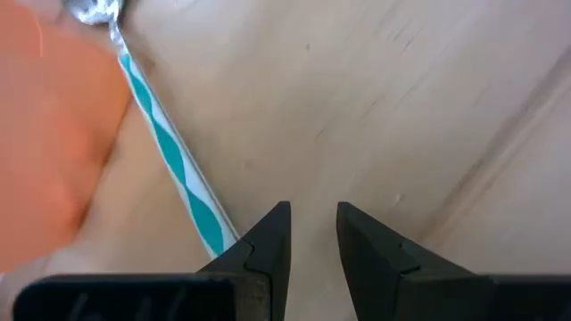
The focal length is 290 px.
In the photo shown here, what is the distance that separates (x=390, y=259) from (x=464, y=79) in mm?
77

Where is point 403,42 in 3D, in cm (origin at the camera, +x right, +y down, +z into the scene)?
(4.4, -4.6, 10.9)

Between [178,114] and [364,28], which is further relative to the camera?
[178,114]

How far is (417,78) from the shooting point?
10.8 cm

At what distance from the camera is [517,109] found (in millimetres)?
99

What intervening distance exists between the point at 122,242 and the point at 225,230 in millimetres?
66

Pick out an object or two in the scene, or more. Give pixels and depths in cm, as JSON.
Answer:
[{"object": "teal-striped spoon", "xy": [169, 152], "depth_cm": 12.7}]

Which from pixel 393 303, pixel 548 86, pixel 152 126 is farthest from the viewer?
pixel 152 126

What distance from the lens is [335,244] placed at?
0.118m

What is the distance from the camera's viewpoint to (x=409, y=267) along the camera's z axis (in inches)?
2.39

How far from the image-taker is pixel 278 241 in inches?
2.85

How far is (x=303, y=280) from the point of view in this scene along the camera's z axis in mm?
122

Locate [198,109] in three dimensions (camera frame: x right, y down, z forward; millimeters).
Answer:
(-41, -25, 133)

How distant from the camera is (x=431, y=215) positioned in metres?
0.108

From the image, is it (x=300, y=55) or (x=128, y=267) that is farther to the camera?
(x=128, y=267)

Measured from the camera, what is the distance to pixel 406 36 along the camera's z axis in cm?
10.8

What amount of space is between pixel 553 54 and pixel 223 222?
5.26 inches

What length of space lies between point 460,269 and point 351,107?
2.80 inches
